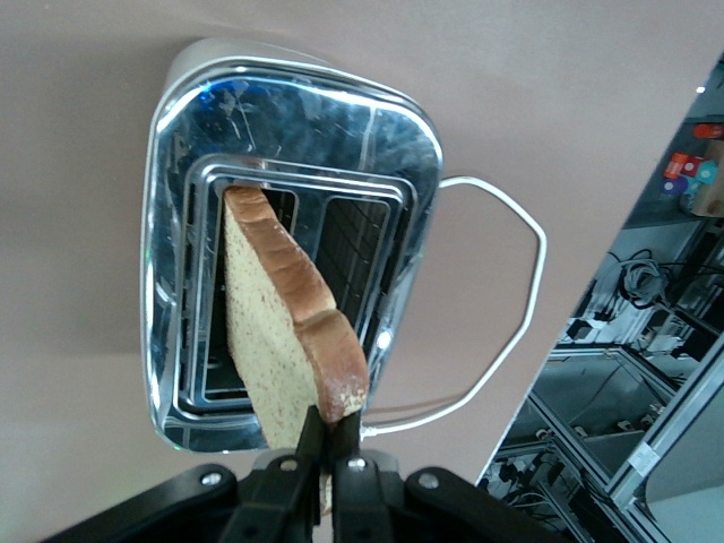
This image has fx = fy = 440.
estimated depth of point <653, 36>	45.7 cm
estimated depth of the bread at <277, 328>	16.8 cm
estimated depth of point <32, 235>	35.2 cm
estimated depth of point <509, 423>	74.3 cm
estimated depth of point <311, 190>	22.1 cm
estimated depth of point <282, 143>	20.4 cm
